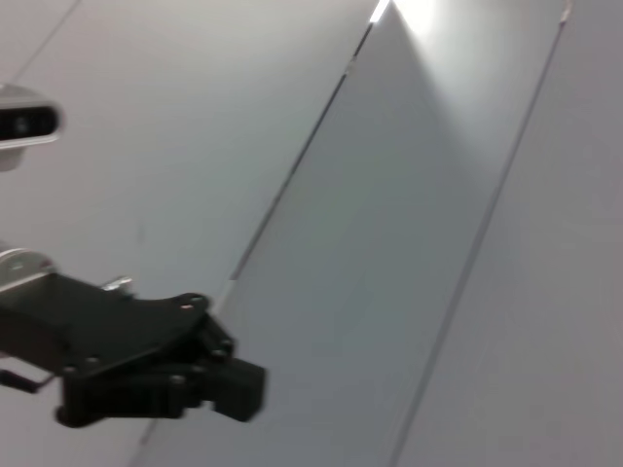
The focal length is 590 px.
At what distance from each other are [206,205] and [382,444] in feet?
1.507

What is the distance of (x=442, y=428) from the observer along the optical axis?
0.582 m

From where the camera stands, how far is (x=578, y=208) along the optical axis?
2.046ft

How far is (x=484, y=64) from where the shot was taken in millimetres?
847

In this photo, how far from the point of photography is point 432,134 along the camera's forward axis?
83.3 centimetres

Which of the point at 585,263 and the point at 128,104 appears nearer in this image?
the point at 585,263

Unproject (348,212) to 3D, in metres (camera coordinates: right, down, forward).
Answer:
(0.045, -0.033, 0.856)

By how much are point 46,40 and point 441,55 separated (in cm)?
56.4

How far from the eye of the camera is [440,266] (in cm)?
69.0

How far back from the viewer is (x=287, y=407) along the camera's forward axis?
72.4 cm

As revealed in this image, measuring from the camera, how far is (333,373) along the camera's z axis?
0.704 meters

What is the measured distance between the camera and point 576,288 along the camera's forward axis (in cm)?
58.0

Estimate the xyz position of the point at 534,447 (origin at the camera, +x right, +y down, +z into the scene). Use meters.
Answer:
(0.191, 0.188, 0.526)

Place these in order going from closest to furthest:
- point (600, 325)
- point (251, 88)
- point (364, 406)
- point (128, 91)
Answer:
point (600, 325)
point (364, 406)
point (128, 91)
point (251, 88)

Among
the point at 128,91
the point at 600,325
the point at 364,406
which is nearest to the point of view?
the point at 600,325

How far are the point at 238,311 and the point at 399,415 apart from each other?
349 millimetres

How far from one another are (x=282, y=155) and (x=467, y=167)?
36.3 centimetres

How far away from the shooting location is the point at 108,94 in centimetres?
78.4

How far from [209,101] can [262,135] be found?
112 mm

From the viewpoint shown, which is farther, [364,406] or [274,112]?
[274,112]

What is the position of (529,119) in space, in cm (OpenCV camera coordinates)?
(26.0, -14.3, 73.1)

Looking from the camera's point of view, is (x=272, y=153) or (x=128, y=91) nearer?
(x=128, y=91)
